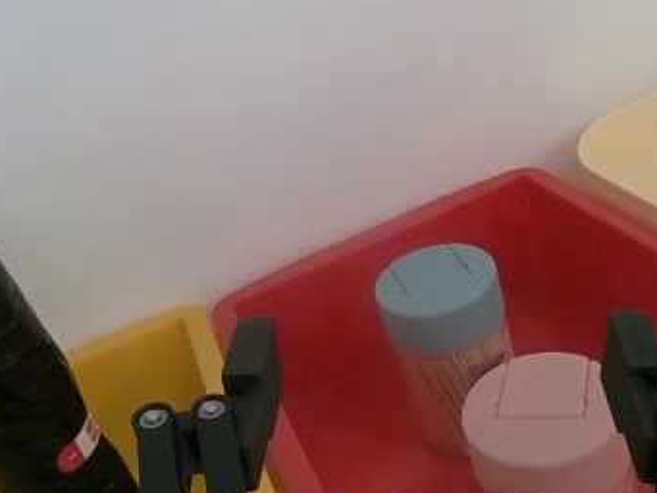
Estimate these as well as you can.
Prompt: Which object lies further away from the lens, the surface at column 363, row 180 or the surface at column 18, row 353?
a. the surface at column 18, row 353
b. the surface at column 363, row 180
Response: b

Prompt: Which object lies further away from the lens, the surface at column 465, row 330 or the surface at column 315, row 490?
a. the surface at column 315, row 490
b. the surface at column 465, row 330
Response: b

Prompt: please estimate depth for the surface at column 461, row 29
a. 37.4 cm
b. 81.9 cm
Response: a

